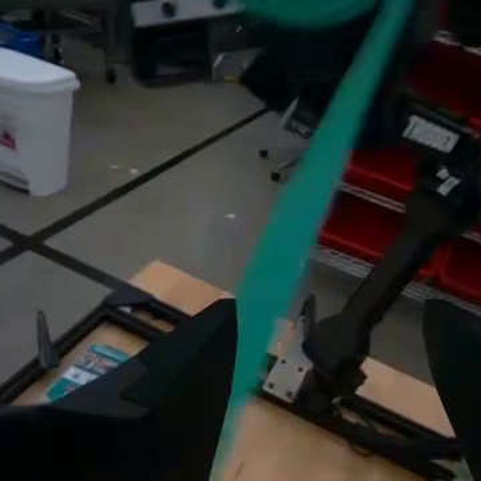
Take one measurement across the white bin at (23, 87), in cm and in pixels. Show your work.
Physical size ≈ 63.2 cm
Opposite edges: (8, 183), (24, 55)
Apparent size = √((24 − 8)² + (183 − 55)²) = 129 px
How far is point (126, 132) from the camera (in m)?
3.09
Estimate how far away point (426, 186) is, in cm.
49.8
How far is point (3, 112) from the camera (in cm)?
196.7
